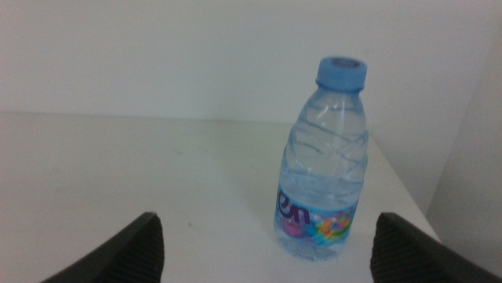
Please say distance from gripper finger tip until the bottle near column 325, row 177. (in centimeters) 14.4
